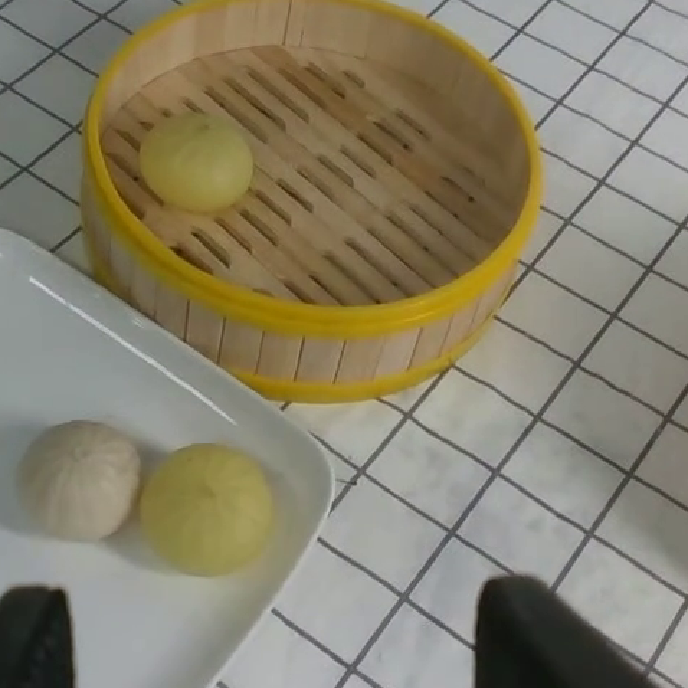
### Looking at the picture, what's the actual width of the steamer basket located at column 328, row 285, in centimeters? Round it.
approx. 23 centimeters

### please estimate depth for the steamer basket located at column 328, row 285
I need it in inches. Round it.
approx. 24 inches

